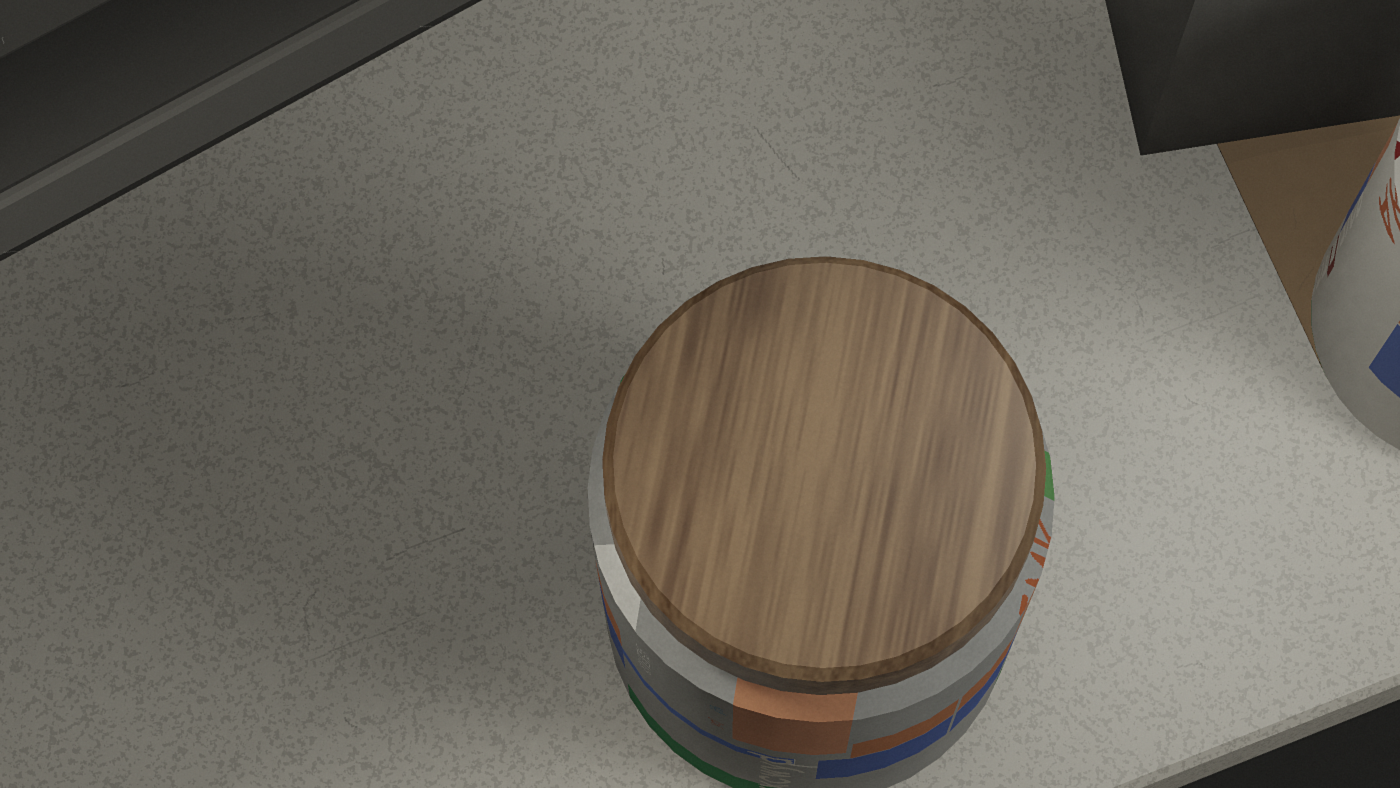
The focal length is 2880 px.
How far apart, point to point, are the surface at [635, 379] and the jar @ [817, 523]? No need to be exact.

roughly 4cm

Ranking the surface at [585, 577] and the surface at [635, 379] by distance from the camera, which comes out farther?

the surface at [585, 577]

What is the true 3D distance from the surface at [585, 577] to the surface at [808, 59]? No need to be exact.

roughly 13cm

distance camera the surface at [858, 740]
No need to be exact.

roughly 53cm

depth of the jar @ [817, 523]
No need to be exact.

roughly 50cm

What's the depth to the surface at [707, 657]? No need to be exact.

roughly 51cm

